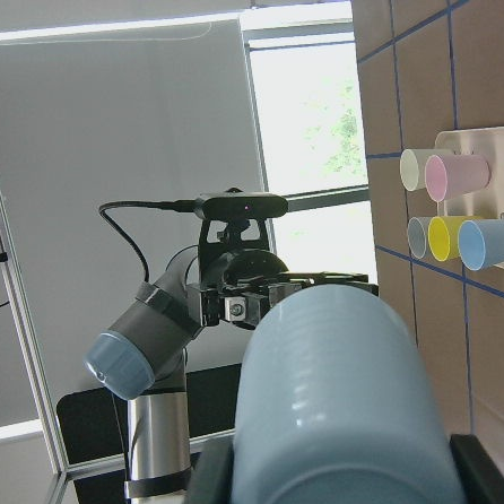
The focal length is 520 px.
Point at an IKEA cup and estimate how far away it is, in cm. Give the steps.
Location: (443, 228)
Edges: (454, 216), (454, 257)
Span in the image = 257 - 216 = 41 px
Actual span ≈ 6.8 cm
Depth = focal length · actual span / span in the image = 520 · 6.8 / 41 = 86.2 cm
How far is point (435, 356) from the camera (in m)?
1.181
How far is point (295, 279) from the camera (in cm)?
44.3
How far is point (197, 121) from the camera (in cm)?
237.8
